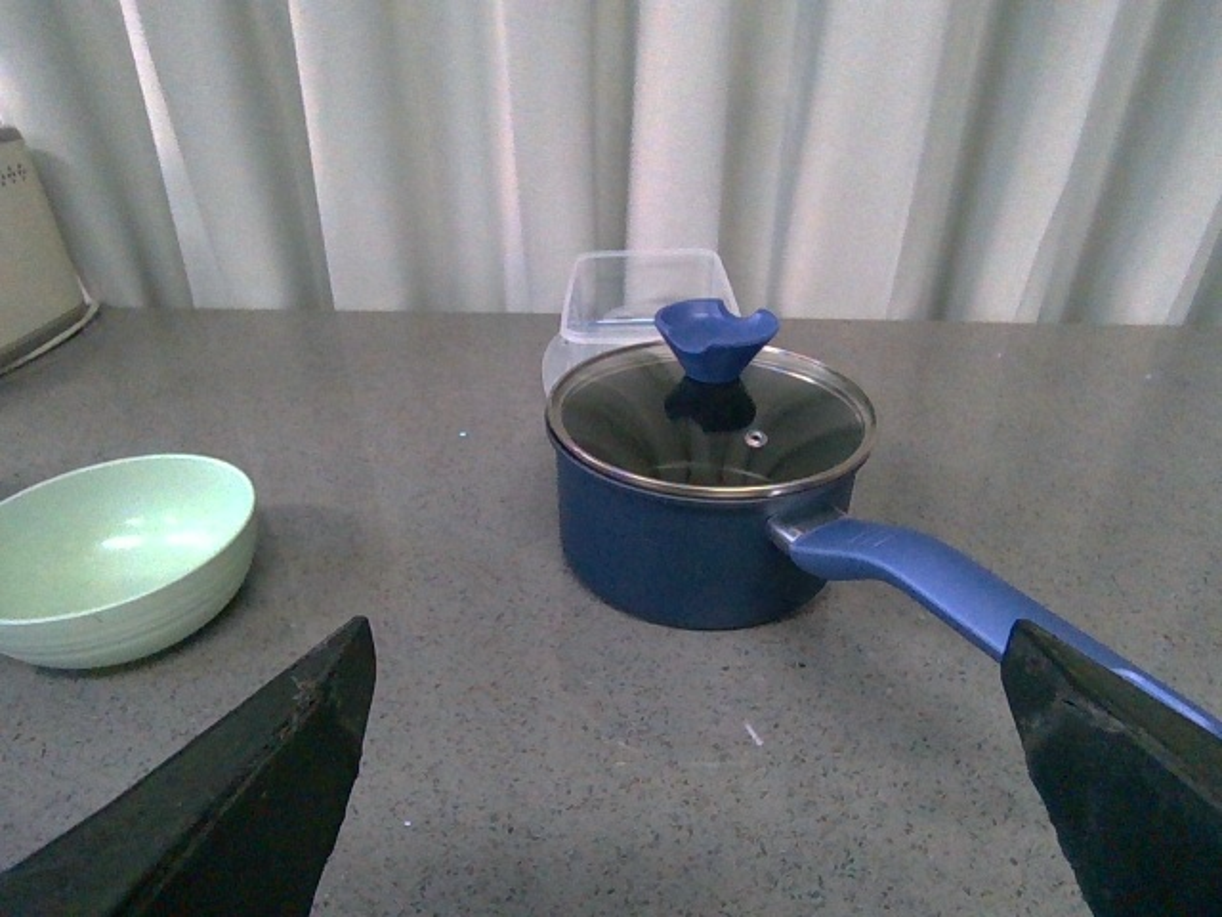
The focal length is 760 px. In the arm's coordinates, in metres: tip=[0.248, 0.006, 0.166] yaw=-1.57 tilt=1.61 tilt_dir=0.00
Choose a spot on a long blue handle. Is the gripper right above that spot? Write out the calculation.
Long blue handle: at (974, 600)
Going straight down, the gripper lands: below the picture
Gap right in the picture ~ 0.109 m
Gap up in the picture ~ 0.122 m
Picture right, in the arm's axes = (cos(yaw), sin(yaw)) = (cos(-1.57), sin(-1.57)) = (0.001, -1.000)
Picture up, in the arm's axes = (-sin(yaw), cos(yaw)) = (1.000, 0.001)
Move = gap right * picture right + gap up * picture up = 0.109 * (0.001, -1.000) + 0.122 * (1.000, 0.001) = (0.122, -0.109) m
Goal = tip + move = (0.248, 0.006) + (0.122, -0.109) = (0.370, -0.103) m
Length of the move = sqrt(0.122**2 + (-0.109)**2) = 0.164 m
Lined up (within 0.02 m)? 0.164 >= 0.02, so no
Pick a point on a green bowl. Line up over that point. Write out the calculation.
Green bowl: at (125, 553)
Going straight down, the gripper lands: below the picture
Gap right in the picture ~ -0.276 m
Gap up in the picture ~ 0.260 m
Picture right, in the arm's axes = (cos(yaw), sin(yaw)) = (cos(-1.57), sin(-1.57)) = (0.001, -1.000)
Picture up, in the arm's axes = (-sin(yaw), cos(yaw)) = (1.000, 0.001)
Move = gap right * picture right + gap up * picture up = -0.276 * (0.001, -1.000) + 0.260 * (1.000, 0.001) = (0.260, 0.276) m
Goal = tip + move = (0.248, 0.006) + (0.260, 0.276) = (0.508, 0.282) m
Length of the move = sqrt(0.260**2 + 0.276**2) = 0.379 m
Lined up to begin with (within 0.02 m)? 0.379 >= 0.02, so no
